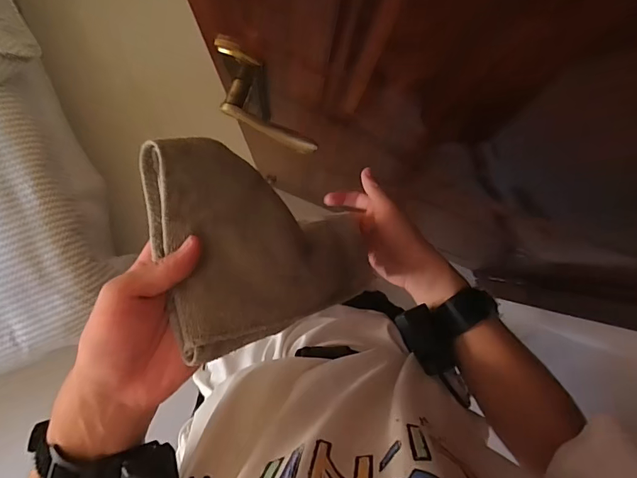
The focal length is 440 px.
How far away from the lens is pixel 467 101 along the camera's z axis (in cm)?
129.8

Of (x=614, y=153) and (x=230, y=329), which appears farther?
(x=614, y=153)

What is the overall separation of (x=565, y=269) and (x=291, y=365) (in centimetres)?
91.9

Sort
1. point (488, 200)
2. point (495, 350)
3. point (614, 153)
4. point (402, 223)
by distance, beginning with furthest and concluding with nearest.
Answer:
1. point (488, 200)
2. point (614, 153)
3. point (402, 223)
4. point (495, 350)

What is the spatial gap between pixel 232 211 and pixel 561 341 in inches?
38.81

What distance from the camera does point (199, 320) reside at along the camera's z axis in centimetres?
28.9

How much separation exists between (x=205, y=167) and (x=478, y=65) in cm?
115.7

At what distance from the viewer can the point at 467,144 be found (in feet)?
4.365

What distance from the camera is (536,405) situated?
1.329ft

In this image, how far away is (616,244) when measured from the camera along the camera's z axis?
0.899 meters

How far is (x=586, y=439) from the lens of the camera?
0.341 meters

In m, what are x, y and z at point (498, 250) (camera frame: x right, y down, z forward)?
(0.538, 0.033, 1.285)

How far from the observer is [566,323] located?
1068 mm

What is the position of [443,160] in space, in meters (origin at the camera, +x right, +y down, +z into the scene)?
(0.404, -0.256, 1.403)

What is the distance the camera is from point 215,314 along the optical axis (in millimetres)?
290

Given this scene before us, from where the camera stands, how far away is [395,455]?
276 mm

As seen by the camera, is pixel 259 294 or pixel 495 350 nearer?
pixel 259 294

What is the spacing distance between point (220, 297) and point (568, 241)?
101.2 centimetres

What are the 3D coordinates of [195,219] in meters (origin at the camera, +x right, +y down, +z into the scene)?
(-0.086, -0.013, 0.307)

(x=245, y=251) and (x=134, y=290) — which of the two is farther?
(x=245, y=251)

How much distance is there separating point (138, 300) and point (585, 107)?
3.530ft

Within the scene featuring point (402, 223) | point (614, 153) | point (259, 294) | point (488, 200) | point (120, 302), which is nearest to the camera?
point (120, 302)

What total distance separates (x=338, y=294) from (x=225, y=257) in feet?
0.411
